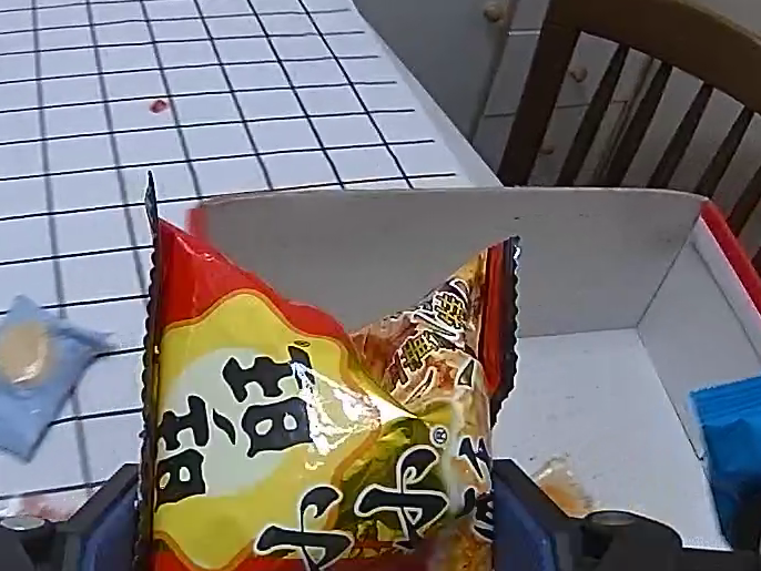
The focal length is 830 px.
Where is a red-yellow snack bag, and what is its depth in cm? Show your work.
Pixel: (316, 466)
Edge pixels: (144, 454), (489, 473)
Size in pixels = √((489 − 144)² + (473 − 454)²) = 346 px
Physical size ≈ 5.9 cm
Distance from the camera = focal length × physical size / size in pixels = 830 × 5.9 / 346 = 14.2 cm
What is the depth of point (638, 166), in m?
1.006
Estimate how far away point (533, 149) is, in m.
1.005
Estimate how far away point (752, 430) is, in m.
0.177
